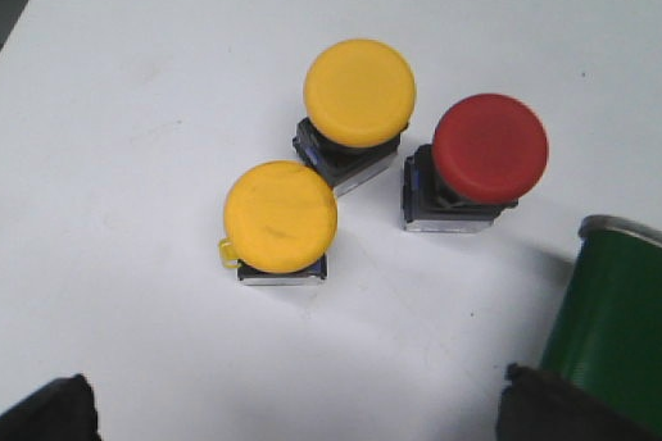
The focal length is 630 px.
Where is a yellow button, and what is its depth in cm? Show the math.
Pixel: (361, 86)
Endpoints: (304, 93), (415, 93)
Size in pixels = 415 - 304 = 111 px
True size ≈ 3.7 cm
Depth = focal length · true size / size in pixels = 630 · 3.7 / 111 = 21.0 cm
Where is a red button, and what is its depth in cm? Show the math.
Pixel: (489, 139)
Endpoints: (432, 148), (547, 148)
Size in pixels = 547 - 432 = 115 px
True size ≈ 3.8 cm
Depth = focal length · true size / size in pixels = 630 · 3.8 / 115 = 20.8 cm
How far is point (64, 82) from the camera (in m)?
0.291
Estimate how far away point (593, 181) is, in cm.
28.5
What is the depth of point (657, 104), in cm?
29.2
